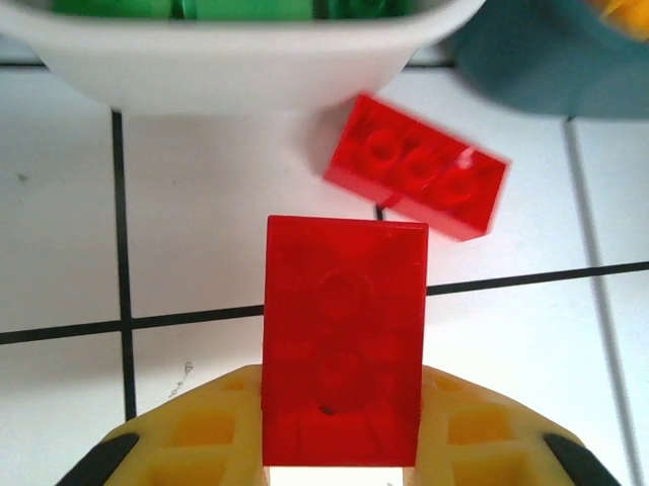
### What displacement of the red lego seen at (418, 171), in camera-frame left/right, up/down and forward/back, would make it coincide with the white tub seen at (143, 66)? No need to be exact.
left by 3 inches, up by 1 inch, back by 1 inch

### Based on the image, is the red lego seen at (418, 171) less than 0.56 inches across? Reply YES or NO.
NO

